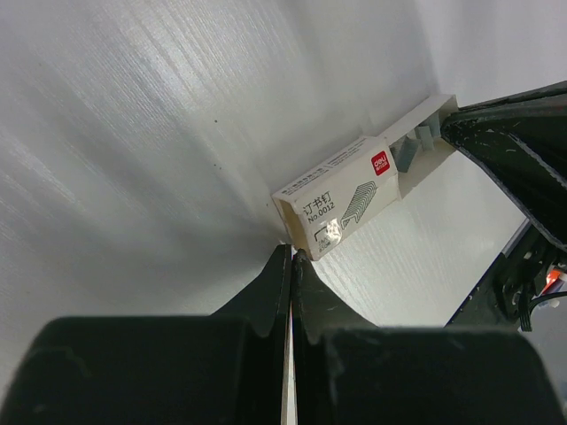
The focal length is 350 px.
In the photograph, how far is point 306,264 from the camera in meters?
0.12

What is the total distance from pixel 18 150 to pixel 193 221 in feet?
0.18

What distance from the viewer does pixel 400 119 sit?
6.66 inches

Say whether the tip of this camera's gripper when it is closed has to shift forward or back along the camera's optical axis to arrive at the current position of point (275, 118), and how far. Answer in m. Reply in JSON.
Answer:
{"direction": "back", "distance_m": 0.018}

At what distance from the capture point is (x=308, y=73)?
0.13 meters

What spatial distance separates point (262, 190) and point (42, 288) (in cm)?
7.8

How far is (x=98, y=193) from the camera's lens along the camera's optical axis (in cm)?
10.4

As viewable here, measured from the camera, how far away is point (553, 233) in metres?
0.15

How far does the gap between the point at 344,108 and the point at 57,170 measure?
0.356ft

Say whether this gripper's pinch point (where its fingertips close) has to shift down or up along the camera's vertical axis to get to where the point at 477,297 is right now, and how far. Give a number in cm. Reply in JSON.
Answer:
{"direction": "down", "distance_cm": 5.0}

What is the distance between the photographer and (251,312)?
0.264ft

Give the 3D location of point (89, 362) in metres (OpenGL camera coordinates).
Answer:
(-0.018, -0.014, -0.031)

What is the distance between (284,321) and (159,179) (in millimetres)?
65

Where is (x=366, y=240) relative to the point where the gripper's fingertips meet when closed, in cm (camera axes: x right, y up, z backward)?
(4.0, 0.5, -3.2)

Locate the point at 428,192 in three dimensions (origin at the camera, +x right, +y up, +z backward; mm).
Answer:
(82, 12, -202)

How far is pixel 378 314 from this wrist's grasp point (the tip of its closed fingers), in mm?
90

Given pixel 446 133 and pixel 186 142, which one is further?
pixel 446 133

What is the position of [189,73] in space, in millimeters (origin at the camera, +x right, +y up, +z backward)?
(-31, 44, -109)

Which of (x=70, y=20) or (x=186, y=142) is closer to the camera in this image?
(x=70, y=20)

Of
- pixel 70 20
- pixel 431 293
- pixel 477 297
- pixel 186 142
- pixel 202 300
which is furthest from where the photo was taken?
pixel 477 297

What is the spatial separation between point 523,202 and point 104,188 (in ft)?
0.56

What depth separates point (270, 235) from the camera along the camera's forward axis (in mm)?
145

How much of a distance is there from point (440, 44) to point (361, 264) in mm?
119

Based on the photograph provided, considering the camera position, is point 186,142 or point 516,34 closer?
point 186,142

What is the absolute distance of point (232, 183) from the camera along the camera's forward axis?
128 millimetres

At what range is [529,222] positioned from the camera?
0.989ft

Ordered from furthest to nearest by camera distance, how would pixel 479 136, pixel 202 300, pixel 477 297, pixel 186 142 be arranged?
pixel 477 297
pixel 479 136
pixel 202 300
pixel 186 142
